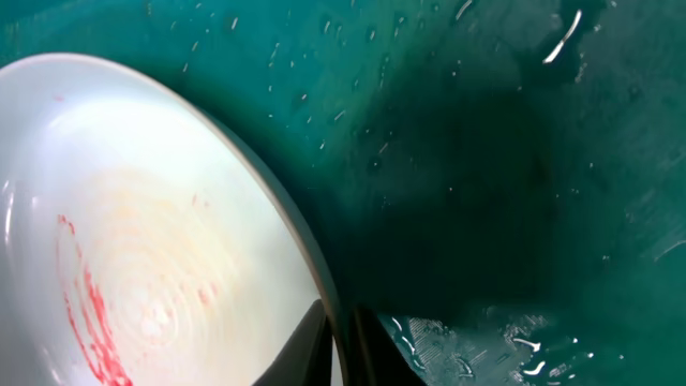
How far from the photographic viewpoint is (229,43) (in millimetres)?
102

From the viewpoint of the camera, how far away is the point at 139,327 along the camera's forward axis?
0.140 meters

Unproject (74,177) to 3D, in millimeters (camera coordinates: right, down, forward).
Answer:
(-106, -6, 138)

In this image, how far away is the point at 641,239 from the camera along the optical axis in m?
0.076

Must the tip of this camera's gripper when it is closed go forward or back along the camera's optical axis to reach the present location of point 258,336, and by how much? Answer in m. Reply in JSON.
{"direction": "forward", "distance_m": 0.023}

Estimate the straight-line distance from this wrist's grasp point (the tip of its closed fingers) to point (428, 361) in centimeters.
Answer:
3.0

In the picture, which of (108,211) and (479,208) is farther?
(108,211)

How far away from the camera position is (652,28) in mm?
69

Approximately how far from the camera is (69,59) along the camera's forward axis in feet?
0.393

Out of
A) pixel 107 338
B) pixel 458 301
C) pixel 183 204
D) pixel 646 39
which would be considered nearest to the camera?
pixel 646 39

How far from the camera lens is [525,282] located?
8.6 centimetres

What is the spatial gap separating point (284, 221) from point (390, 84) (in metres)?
0.049

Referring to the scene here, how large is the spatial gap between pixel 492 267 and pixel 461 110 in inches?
1.58

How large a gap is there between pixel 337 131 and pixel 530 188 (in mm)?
50

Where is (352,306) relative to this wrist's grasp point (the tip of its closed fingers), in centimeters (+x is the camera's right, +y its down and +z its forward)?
(0.4, 0.0, 1.0)

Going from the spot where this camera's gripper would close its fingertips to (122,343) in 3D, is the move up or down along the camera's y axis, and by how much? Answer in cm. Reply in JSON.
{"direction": "down", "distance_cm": 3.0}

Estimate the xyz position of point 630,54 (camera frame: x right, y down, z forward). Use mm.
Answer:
(60, -28, 71)

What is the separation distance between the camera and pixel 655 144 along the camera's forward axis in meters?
0.072

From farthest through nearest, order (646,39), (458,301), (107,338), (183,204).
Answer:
(107,338)
(183,204)
(458,301)
(646,39)

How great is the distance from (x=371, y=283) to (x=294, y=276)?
0.024 metres

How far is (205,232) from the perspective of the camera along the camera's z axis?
118mm

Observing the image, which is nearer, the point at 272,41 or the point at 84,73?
the point at 272,41

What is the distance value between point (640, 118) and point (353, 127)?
2.49 inches

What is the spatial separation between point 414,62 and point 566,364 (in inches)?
3.32

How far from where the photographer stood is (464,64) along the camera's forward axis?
8.2 cm

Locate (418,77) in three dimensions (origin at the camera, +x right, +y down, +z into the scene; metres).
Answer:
(0.019, -0.028, 0.086)
